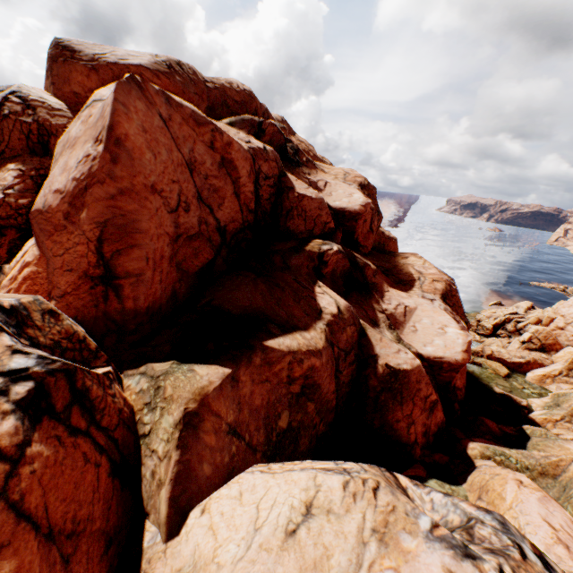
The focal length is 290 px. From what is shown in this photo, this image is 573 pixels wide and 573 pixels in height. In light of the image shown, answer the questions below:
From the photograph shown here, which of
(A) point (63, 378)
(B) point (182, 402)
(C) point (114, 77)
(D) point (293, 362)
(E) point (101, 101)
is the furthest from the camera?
(C) point (114, 77)

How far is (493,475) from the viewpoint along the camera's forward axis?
16125 mm

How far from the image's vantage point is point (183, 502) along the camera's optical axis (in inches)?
283

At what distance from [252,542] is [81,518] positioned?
353cm

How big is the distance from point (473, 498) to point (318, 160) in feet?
146

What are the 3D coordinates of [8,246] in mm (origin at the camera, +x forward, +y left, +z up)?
(17312, 16799, 2408)

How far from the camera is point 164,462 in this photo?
7598mm

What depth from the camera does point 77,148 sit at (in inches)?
520

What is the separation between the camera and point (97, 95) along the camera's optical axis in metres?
14.9

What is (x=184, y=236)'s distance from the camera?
17.0m

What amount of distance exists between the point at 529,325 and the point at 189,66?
5814cm

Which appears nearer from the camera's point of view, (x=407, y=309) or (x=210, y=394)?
(x=210, y=394)

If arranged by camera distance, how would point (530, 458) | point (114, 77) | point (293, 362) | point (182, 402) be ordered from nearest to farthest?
point (182, 402)
point (293, 362)
point (530, 458)
point (114, 77)

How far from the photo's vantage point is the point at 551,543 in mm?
11961

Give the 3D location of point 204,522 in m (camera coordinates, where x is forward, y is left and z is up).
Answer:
(6.62, 1.89, -5.45)

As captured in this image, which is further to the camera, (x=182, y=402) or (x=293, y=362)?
(x=293, y=362)

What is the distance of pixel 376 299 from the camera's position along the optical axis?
2406 centimetres

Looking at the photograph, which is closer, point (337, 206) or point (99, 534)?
point (99, 534)

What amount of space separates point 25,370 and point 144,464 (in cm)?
414

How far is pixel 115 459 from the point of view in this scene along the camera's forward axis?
740 cm

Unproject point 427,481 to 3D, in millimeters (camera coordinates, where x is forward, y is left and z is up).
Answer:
(16797, -8267, -11417)

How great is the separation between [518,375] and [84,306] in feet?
161

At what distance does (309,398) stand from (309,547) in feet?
29.1
